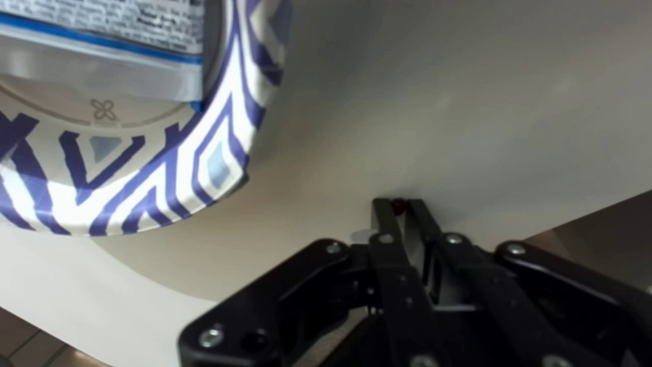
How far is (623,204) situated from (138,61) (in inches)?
8.32

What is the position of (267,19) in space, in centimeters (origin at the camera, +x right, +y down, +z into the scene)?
(-1.5, -4.2, 9.4)

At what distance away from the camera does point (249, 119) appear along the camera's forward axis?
109 millimetres

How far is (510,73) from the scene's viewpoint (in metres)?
0.138

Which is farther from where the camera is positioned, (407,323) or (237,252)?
(237,252)

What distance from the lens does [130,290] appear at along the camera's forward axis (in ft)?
0.678

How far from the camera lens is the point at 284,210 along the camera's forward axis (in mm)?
174

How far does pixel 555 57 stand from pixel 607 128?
4.1cm

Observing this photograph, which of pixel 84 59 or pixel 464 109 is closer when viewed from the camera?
pixel 84 59

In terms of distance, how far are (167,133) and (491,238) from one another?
154 mm

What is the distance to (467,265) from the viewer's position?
107 millimetres

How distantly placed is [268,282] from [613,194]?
0.527ft

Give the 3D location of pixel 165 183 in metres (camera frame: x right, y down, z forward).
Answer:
(-0.057, -0.001, 0.130)

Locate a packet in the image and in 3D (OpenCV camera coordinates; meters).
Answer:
[136, 64], at (-0.058, -0.036, 0.112)

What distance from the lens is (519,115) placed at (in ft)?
0.483

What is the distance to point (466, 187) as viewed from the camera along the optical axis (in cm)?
16.7

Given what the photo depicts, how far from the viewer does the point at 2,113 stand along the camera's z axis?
0.137 m

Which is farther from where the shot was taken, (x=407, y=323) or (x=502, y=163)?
(x=502, y=163)
